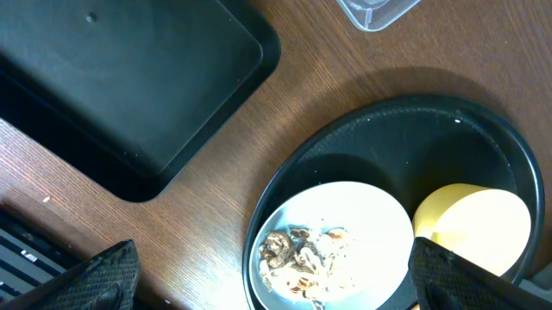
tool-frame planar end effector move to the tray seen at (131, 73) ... Left 126 mm; up 30 mm.
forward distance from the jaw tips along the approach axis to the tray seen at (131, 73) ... 178 mm.
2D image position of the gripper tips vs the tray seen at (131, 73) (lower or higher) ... Lower.
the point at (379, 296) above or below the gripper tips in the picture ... Below.
